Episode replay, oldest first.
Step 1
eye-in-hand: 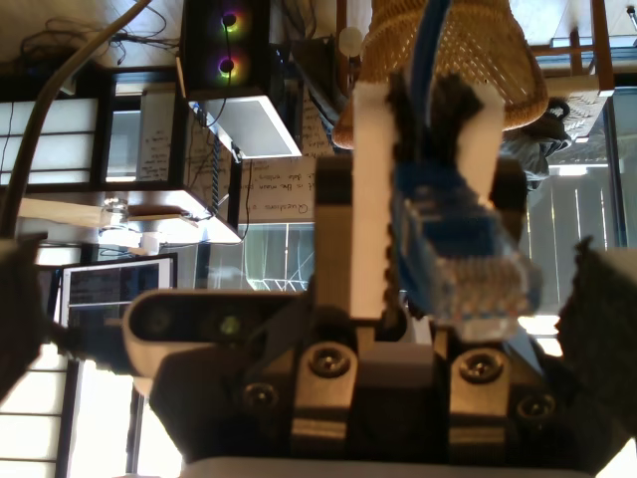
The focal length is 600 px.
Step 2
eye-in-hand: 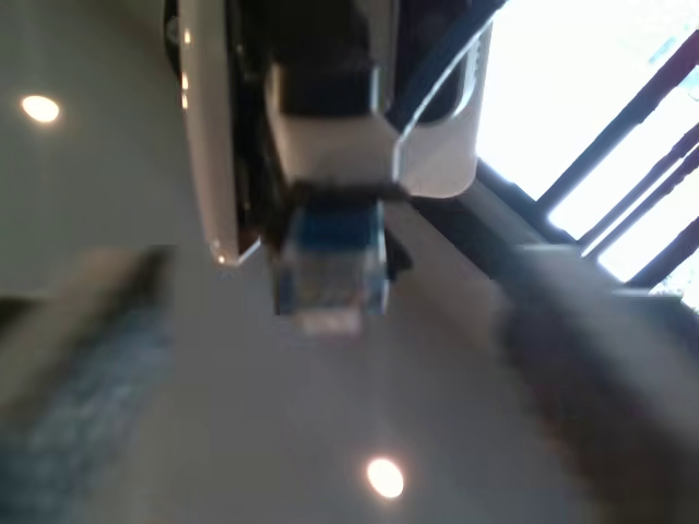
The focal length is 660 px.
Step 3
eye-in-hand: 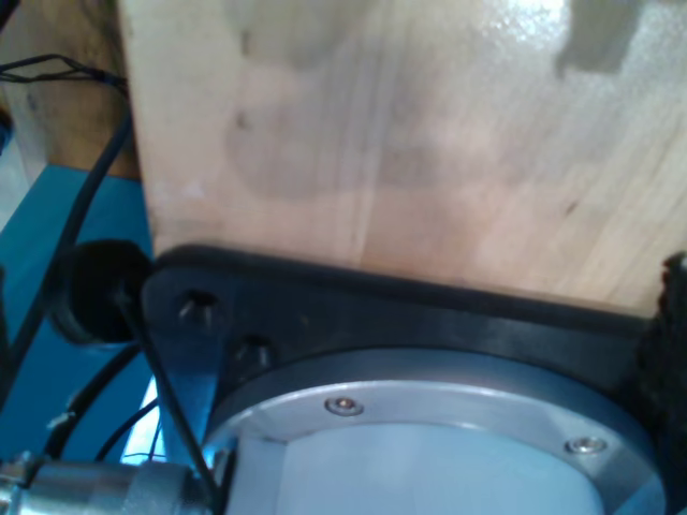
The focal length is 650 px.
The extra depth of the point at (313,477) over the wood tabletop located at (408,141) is 4cm.
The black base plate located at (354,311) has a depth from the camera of 14cm.
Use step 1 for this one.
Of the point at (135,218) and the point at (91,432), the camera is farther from the point at (91,432).
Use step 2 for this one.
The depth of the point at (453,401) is 212cm.
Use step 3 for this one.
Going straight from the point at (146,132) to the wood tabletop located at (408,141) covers 5cm.
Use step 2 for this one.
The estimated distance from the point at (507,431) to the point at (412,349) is 39cm.
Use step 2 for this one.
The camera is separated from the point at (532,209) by 314cm.
